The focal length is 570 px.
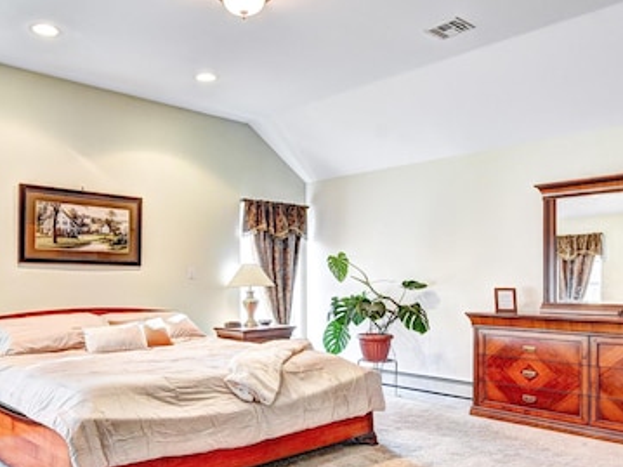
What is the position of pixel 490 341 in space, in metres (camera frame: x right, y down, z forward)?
(1.44, 0.89, 4.81)

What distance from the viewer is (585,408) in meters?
4.29

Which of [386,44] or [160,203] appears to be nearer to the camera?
[386,44]

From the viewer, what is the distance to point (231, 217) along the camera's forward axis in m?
5.95

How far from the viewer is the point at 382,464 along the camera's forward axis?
11.3ft

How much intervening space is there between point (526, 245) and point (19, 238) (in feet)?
14.0

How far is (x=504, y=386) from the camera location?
4.70 metres

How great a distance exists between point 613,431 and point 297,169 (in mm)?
4046

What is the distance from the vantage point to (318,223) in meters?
6.81

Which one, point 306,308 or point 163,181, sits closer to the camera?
point 163,181

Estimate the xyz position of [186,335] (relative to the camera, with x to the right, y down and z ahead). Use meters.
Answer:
(-1.06, 0.86, 4.69)

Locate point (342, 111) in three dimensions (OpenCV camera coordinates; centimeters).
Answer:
(28, -116, 566)

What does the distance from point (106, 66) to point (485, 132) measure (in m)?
3.30

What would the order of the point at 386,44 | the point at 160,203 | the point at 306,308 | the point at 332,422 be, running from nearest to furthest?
the point at 332,422, the point at 386,44, the point at 160,203, the point at 306,308

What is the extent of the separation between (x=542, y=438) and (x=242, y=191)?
360 cm

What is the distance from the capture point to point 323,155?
6.41 metres

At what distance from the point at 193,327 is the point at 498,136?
318cm

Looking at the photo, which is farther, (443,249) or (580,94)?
(443,249)

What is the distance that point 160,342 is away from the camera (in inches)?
169

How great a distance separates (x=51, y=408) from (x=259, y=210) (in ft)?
12.1

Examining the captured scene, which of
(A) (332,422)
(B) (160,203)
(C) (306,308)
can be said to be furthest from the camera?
(C) (306,308)

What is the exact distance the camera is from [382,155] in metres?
6.11

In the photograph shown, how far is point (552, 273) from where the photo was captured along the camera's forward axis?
496cm
